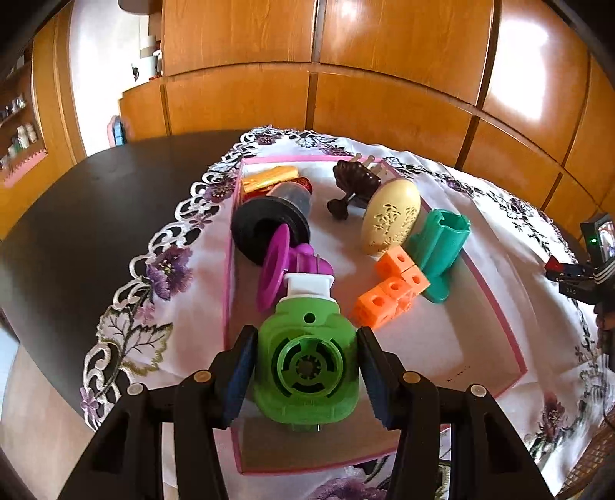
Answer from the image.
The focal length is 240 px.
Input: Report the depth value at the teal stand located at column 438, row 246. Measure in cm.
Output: 15.6 cm
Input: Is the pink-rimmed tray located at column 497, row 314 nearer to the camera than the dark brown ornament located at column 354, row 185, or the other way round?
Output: the pink-rimmed tray
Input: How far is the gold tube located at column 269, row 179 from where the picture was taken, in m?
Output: 0.225 m
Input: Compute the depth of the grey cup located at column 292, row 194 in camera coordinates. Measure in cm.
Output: 17.3 cm
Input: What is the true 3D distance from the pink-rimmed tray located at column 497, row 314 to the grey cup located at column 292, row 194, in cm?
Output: 18.1 cm
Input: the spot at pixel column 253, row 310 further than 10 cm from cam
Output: yes
